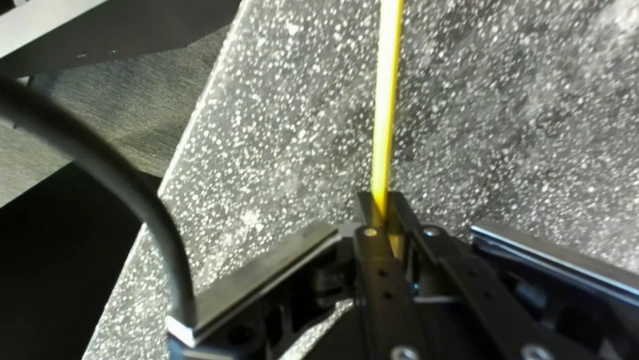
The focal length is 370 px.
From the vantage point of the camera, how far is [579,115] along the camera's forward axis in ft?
0.807

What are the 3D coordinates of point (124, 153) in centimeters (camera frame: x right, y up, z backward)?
(-57.5, 8.2, -107.8)

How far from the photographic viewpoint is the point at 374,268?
3.98 inches

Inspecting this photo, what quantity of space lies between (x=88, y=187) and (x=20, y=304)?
0.378 metres

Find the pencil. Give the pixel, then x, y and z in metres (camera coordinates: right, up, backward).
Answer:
(385, 100), at (0.027, 0.033, -0.151)

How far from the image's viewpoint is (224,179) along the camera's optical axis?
234 millimetres

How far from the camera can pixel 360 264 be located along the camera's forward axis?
104 mm

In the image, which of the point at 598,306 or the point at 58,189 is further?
the point at 58,189

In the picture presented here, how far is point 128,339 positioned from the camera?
0.906 ft

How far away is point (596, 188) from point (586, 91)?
0.248 feet

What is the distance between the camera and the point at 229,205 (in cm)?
24.1

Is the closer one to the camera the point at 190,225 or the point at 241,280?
the point at 241,280

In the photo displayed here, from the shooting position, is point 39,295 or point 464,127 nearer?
point 464,127

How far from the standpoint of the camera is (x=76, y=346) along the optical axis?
1.677 feet

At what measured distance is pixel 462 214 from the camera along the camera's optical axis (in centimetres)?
26.4

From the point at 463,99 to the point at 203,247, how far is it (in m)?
0.197

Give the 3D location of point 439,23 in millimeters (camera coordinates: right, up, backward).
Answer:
(69, 92, -214)

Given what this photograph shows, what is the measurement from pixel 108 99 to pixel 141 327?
938mm
